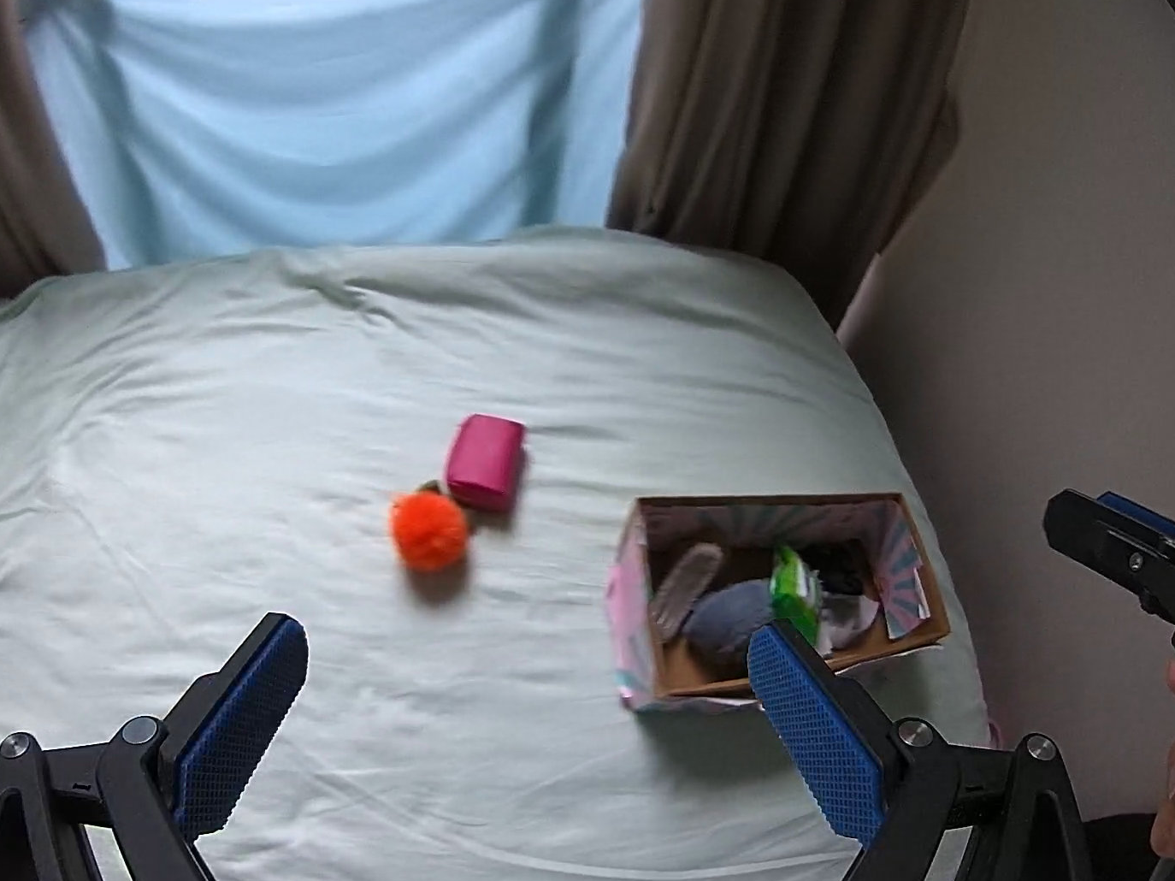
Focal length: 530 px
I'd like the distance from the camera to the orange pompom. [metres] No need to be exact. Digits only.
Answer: 0.48
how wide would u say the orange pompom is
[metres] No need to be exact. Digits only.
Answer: 0.07
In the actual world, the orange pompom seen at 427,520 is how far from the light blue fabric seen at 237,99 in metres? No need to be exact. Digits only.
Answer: 0.94
